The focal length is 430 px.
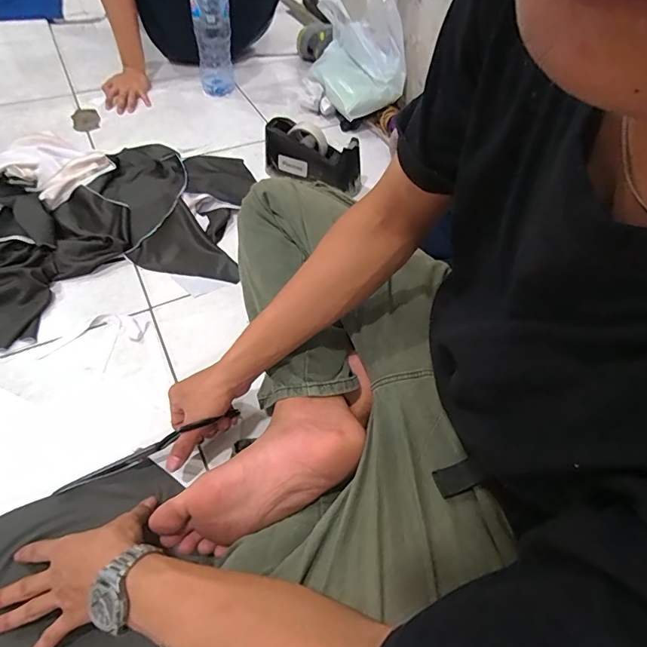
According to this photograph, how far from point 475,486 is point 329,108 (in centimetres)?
96.6

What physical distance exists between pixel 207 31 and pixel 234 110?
0.172 meters

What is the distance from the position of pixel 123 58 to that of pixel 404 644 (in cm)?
136.7

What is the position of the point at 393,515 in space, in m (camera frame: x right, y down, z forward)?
(0.064, 0.176, 0.394)

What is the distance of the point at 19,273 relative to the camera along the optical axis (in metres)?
0.700

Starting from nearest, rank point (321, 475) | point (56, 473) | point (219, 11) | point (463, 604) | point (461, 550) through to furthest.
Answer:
point (463, 604) → point (461, 550) → point (321, 475) → point (56, 473) → point (219, 11)

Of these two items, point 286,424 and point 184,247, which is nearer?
point 286,424

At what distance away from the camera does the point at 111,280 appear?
0.731 m

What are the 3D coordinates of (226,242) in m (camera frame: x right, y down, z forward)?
(-0.176, -0.147, 0.792)

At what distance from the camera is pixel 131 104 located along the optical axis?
1075 millimetres

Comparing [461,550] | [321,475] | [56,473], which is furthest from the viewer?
[56,473]

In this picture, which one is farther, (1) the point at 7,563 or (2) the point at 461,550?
(1) the point at 7,563

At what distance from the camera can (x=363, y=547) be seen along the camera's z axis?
376 mm

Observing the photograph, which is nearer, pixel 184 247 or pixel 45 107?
pixel 184 247

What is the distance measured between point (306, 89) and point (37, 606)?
110.5cm

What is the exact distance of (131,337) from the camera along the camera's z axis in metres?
0.659

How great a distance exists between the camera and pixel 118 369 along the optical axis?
62.8 cm

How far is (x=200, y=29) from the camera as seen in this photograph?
102.5 centimetres

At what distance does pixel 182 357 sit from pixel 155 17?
967 millimetres

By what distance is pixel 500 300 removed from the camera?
0.312m

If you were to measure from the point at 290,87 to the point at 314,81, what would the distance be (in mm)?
120

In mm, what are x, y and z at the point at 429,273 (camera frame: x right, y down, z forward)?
(143, -68, 585)

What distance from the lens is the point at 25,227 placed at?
722 mm
